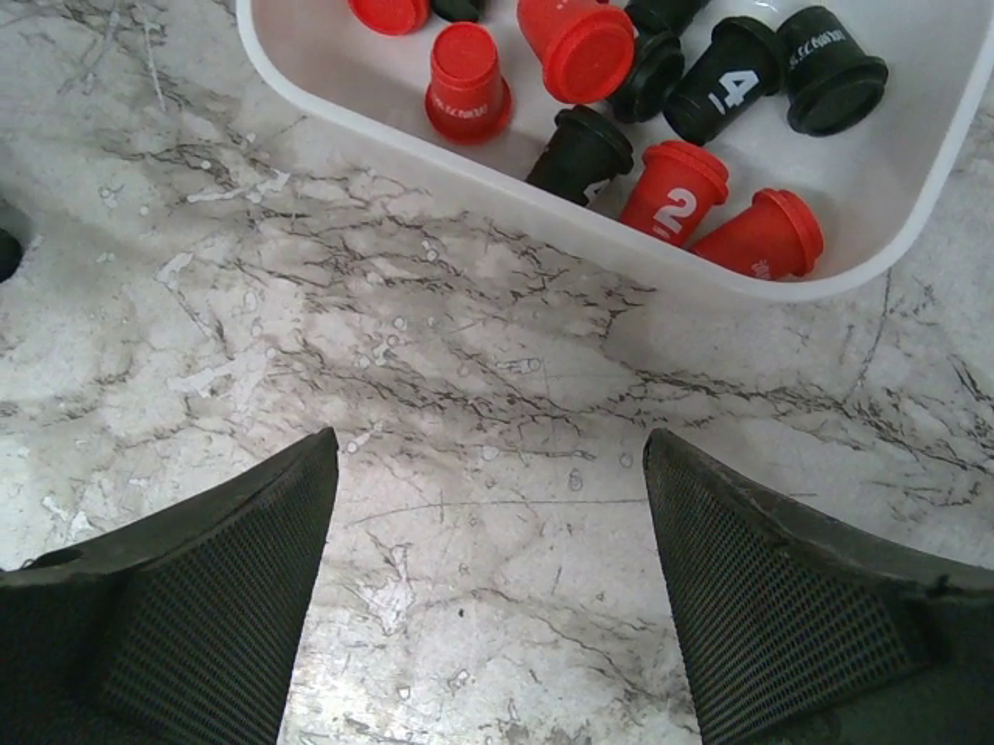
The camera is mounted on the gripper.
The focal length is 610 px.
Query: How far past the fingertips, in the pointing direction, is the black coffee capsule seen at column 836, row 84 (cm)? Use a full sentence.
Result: The gripper's remaining advance to be level with the black coffee capsule seen at column 836, row 84 is 14.7 centimetres.
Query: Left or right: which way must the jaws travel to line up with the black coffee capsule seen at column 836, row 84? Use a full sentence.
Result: In the photo, the black coffee capsule seen at column 836, row 84 is found to the right of the gripper.
